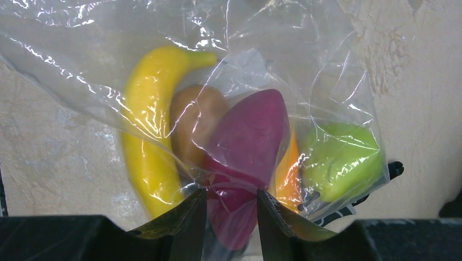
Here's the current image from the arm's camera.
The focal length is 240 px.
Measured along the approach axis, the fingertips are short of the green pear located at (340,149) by 0.05 metres.
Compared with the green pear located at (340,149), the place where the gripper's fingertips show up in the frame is lower.
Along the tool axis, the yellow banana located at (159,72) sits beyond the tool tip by 0.08 metres.
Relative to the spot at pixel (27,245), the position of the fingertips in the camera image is higher.
